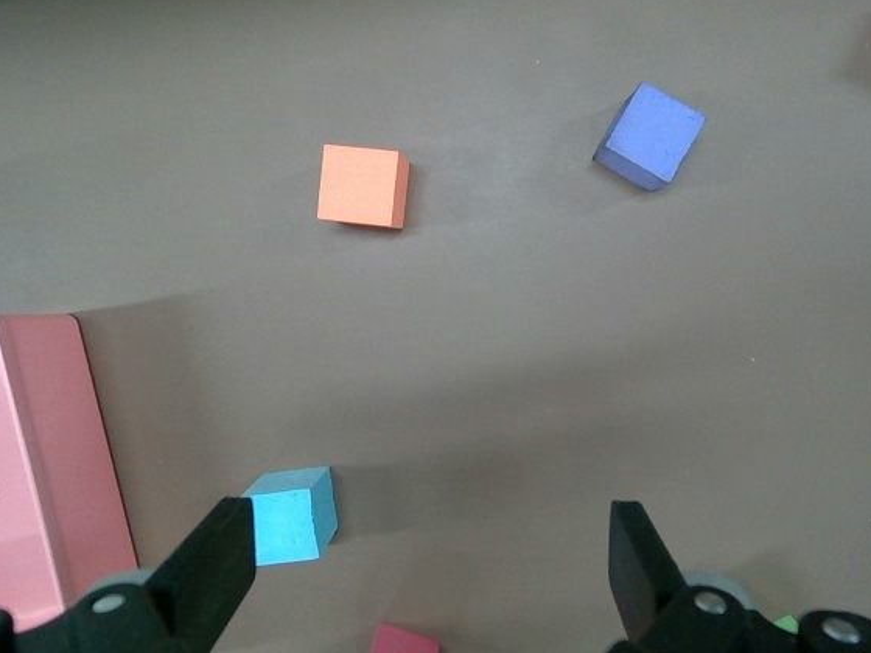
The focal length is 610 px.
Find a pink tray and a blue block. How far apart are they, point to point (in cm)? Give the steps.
Pink tray: at (48, 524), depth ≈ 45.9 cm
Blue block: at (652, 132), depth ≈ 46.9 cm
Difference across the image ≈ 55.6 cm
Depth difference = 46.9 - 45.9 = 1.0 cm
Total distance = √(difference across the image² + depth difference²) = √(55.6² + 1.0²) = 55.6 cm
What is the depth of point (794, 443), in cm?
53.7
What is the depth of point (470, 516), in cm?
55.1
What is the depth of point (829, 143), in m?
0.524
